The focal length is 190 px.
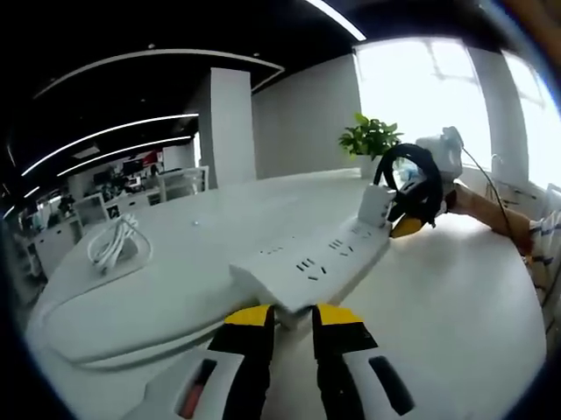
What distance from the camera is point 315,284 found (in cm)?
12.1

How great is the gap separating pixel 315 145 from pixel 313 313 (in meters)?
2.866

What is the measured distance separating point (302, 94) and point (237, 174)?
1.709m

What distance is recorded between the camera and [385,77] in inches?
62.64

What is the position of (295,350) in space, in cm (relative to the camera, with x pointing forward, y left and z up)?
(9.5, -0.5, -8.3)

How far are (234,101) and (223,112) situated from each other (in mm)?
291

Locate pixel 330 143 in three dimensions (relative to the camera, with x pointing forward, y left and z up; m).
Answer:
(2.486, -0.620, 1.074)

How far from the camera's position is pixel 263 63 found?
87.51 inches

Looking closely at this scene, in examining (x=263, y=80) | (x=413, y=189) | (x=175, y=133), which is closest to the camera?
(x=413, y=189)

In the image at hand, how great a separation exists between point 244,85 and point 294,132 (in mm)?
1233

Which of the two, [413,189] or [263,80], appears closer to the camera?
[413,189]

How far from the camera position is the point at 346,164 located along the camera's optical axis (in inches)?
94.75

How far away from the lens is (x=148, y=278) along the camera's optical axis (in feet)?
0.580

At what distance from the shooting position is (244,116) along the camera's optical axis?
103.35 inches

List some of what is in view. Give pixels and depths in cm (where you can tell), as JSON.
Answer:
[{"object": "coil", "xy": [412, 184], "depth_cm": 25.1}, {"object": "white desk", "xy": [456, 306]}, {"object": "white charger", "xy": [374, 206], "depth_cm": 20.8}, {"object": "white power strip", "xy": [310, 262], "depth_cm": 13.6}, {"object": "potted plant", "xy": [369, 138], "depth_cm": 82.5}]

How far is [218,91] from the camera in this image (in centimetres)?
217.9

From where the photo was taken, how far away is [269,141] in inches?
132.30
